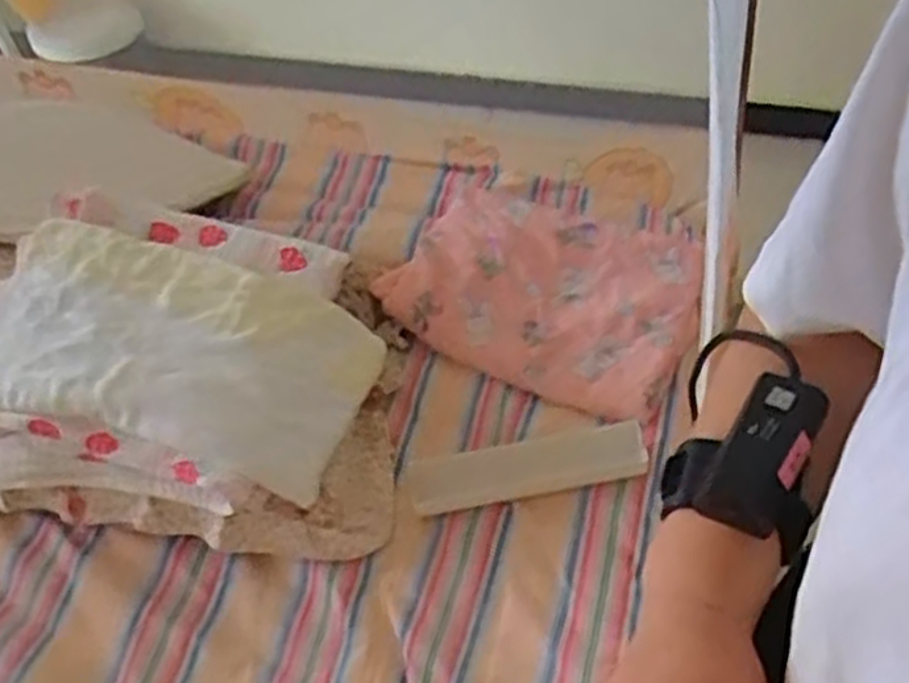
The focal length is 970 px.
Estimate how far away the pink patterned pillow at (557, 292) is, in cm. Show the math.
Edge pixels: (375, 279), (688, 350)
True size ≈ 39.2 cm
Size in pixels = sqrt((688 - 375)^2 + (350 - 279)^2) = 321 px
Depth = focal length * true size / size in pixels = 970 * 39.2 / 321 = 118.5 cm
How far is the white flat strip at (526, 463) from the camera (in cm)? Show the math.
Edge pixels: (407, 493), (646, 445)
True size ≈ 26.1 cm
Size in pixels = sqrt((646 - 407)^2 + (493 - 445)^2) = 244 px
Depth = focal length * true size / size in pixels = 970 * 26.1 / 244 = 103.8 cm
